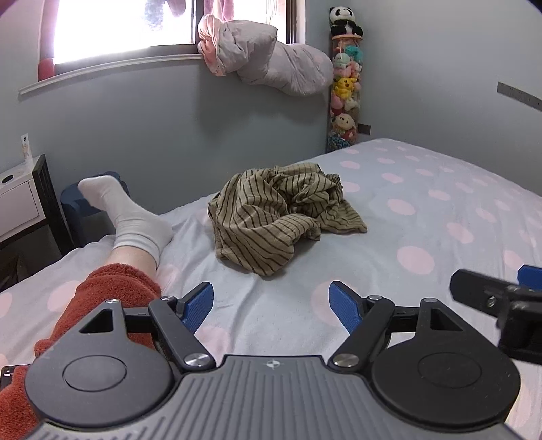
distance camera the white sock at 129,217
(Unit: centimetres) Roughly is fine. I'd say 41 cm.
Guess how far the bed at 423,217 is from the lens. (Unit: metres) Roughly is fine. 0.51 m from the camera.
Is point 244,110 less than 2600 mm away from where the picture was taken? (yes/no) yes
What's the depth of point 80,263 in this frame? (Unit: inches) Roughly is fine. 15 in.
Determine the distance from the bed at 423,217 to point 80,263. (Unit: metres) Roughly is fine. It comes to 0.72 m.
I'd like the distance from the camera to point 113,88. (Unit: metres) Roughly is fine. About 0.90 m from the camera.
